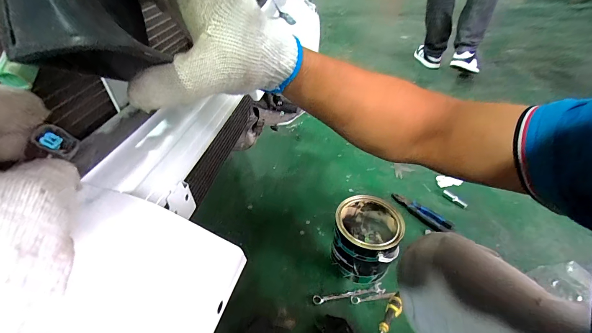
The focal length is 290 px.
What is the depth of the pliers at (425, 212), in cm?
91.7
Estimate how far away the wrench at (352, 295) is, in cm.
71.9
